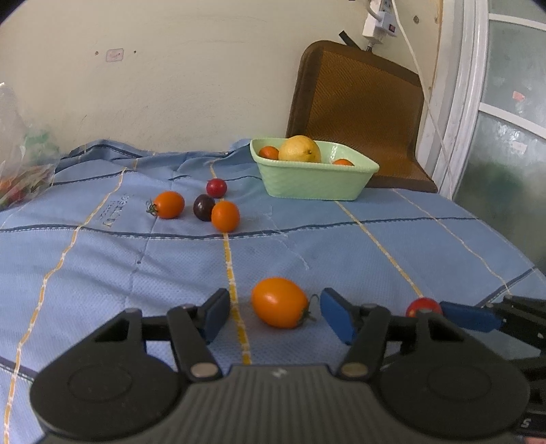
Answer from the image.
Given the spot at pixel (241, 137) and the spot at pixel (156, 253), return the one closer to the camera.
the spot at pixel (156, 253)
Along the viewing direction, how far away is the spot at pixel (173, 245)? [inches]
8.3 in
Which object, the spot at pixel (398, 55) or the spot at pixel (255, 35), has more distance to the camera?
the spot at pixel (398, 55)
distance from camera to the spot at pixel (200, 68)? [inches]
14.3 in
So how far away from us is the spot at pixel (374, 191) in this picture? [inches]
16.2 in
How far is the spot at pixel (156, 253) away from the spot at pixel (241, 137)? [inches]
13.4 in
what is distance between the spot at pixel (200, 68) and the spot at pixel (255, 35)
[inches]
4.6 in
